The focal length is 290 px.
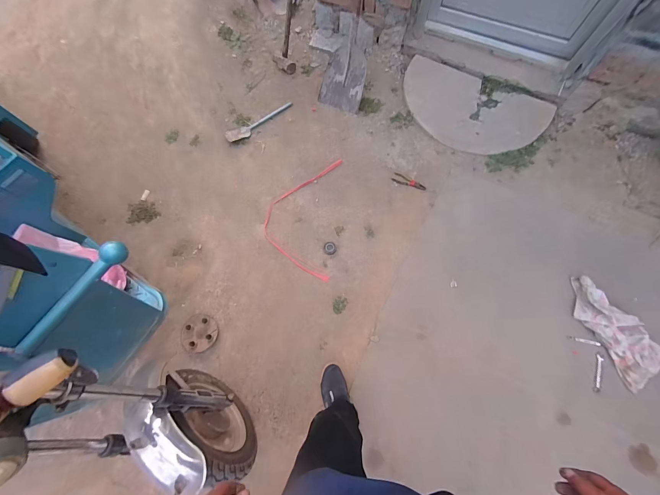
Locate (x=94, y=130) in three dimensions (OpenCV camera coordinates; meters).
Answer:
(-1.226, -0.610, 1.517)

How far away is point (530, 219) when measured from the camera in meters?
1.43

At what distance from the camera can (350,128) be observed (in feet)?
4.95

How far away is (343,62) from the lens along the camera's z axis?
148.6cm

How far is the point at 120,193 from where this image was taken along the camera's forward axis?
1437mm

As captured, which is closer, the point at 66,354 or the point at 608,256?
the point at 66,354

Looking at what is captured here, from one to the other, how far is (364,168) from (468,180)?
517 mm

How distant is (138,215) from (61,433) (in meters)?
0.91

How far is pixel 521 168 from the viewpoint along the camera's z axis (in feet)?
4.88

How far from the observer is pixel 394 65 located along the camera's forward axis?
1671mm

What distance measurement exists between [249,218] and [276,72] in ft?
2.97

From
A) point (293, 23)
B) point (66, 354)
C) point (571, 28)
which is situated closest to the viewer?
point (66, 354)

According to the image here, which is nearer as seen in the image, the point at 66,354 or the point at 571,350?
the point at 66,354

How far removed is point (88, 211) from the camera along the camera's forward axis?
1.42 metres

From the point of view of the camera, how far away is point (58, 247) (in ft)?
3.08

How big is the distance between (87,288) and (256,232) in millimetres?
739

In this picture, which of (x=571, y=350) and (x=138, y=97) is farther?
(x=138, y=97)

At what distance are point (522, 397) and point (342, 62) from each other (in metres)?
1.75

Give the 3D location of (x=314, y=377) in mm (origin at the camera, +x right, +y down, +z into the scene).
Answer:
(-62, 519, 1160)

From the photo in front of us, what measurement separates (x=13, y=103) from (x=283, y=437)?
209.4cm

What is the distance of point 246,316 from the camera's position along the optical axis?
1255 millimetres

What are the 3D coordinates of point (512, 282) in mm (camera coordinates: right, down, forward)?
(807, 156, 1285)

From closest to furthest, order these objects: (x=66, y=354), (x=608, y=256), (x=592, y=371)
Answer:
(x=66, y=354) < (x=592, y=371) < (x=608, y=256)
